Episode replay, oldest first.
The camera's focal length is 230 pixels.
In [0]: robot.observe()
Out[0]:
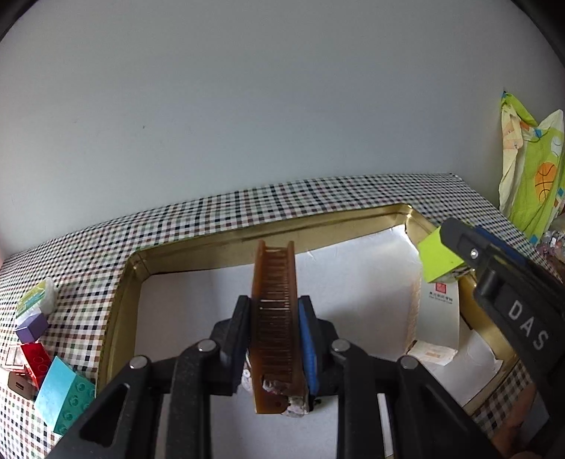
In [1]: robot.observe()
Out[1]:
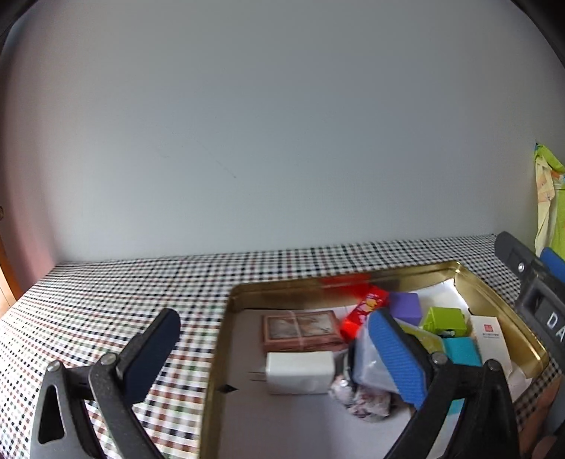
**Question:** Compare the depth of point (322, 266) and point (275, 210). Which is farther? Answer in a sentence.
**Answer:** It would be point (275, 210).

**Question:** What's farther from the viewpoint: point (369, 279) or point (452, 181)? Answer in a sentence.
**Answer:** Point (452, 181) is farther.

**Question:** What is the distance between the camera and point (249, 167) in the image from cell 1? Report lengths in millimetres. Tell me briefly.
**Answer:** 478 mm, roughly.

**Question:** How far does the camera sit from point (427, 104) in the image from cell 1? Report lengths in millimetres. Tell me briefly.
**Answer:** Roughly 419 mm from the viewpoint.

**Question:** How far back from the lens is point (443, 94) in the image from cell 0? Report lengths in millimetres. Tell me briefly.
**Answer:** About 315 mm from the camera.

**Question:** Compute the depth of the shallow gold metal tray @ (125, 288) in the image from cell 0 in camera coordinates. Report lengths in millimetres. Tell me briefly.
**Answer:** About 149 mm.

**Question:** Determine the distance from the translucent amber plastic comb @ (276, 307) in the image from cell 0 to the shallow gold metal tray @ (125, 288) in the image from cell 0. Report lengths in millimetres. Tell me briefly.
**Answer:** Roughly 129 mm.

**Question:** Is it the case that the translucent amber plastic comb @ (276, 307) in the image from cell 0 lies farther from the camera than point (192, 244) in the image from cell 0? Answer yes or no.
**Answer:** no

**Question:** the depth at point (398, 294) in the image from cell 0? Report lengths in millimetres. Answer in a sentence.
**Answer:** I'd say 181 mm.

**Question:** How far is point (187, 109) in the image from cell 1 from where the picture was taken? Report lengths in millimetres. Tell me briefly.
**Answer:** Maybe 425 mm.

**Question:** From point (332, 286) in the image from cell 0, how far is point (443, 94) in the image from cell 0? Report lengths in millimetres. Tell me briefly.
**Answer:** Best guess: 449 mm.

